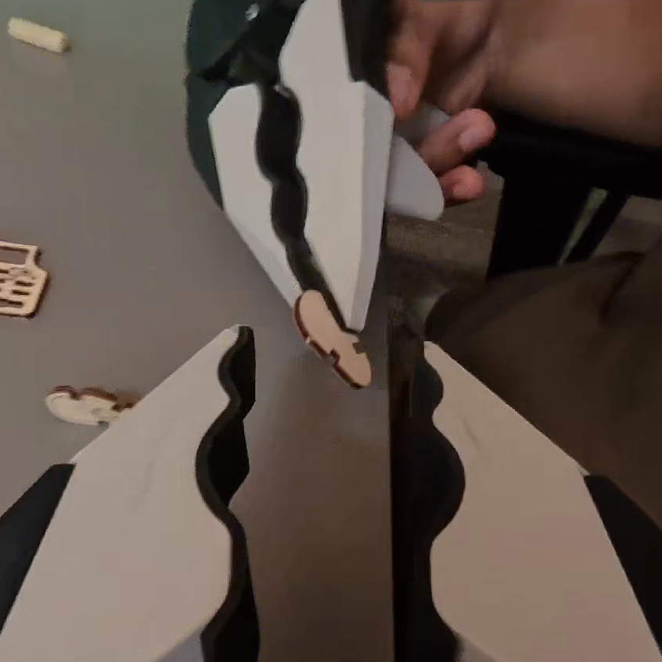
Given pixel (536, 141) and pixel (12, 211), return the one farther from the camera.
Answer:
Pixel (536, 141).
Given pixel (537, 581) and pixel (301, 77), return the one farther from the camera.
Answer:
Pixel (301, 77).
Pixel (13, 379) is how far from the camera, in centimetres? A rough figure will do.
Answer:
20 centimetres.
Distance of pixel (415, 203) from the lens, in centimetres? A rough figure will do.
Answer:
20 centimetres.
